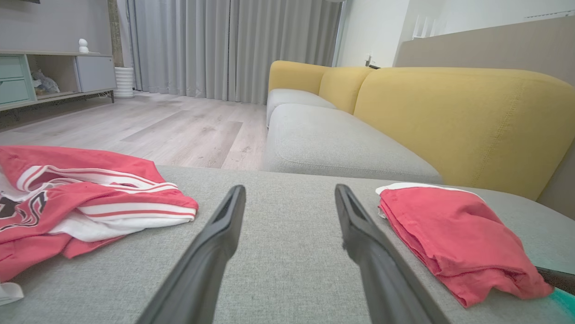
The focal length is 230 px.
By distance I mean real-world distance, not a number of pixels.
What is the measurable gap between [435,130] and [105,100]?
10.726 ft

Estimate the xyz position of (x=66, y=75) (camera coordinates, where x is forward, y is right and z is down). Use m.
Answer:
(1.954, -1.967, -0.778)

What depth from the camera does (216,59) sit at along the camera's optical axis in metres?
3.451

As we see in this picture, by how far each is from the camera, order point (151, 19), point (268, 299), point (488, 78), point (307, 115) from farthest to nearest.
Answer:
point (151, 19), point (307, 115), point (488, 78), point (268, 299)

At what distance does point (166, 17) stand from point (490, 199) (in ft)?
13.354

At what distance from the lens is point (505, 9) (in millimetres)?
1156

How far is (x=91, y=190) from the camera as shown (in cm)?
24.3

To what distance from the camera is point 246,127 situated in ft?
7.376

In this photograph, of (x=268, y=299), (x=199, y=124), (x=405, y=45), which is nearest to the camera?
(x=268, y=299)

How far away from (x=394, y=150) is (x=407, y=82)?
49.4 cm

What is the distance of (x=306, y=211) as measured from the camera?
319mm

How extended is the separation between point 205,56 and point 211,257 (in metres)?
3.902

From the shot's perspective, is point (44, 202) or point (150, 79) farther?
point (150, 79)

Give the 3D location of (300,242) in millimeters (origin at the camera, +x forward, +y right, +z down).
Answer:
(260, 15, 94)

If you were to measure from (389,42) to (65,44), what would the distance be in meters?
3.070

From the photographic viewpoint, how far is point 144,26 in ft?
10.537

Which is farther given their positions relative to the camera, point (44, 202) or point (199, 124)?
point (199, 124)

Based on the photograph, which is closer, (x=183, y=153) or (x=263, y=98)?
(x=183, y=153)

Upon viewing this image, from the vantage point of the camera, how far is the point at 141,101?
9.030ft

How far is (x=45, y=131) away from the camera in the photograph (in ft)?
4.925

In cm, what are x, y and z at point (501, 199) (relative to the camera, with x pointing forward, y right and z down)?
(48.3, 48.2, 8.3)

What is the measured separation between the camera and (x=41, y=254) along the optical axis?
18.9 cm

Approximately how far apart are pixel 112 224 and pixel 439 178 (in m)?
0.813
